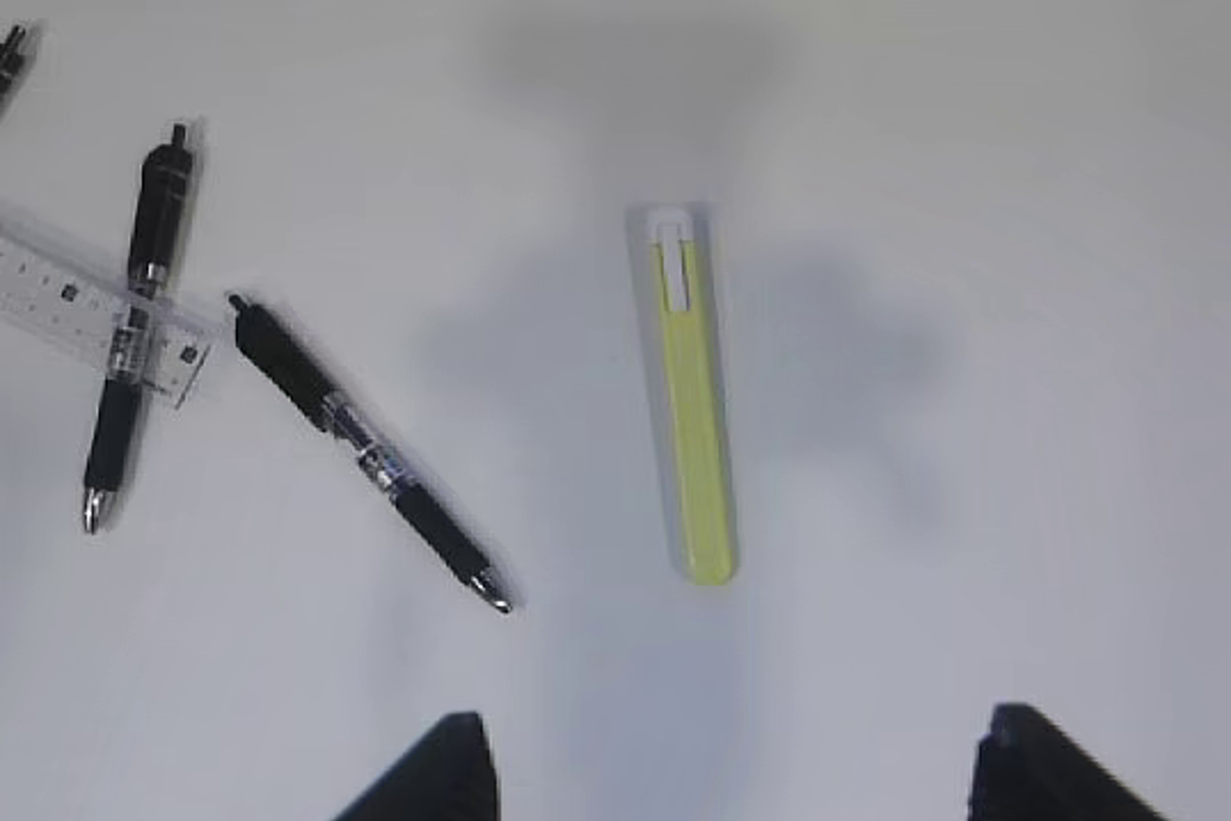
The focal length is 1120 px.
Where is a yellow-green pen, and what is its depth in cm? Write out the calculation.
Pixel: (689, 355)
Edge pixels: (673, 206), (712, 583)
Apparent span = √((712 − 673)² + (583 − 206)²) = 379 px
Real span ≈ 12.8 cm
Depth = focal length × real span ÷ apparent span = 1120 × 12.8 ÷ 379 = 37.8 cm
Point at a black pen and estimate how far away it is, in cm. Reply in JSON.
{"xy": [261, 337], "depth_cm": 39.0}
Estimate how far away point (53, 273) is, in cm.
39.8
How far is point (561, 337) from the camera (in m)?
0.390
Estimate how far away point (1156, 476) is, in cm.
36.8
